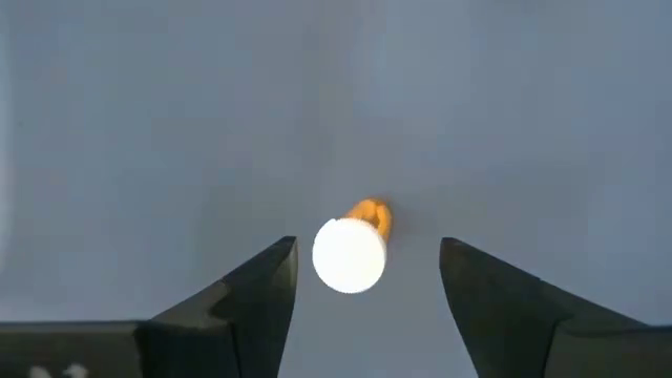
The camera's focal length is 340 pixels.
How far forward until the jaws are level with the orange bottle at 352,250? 0.6 cm
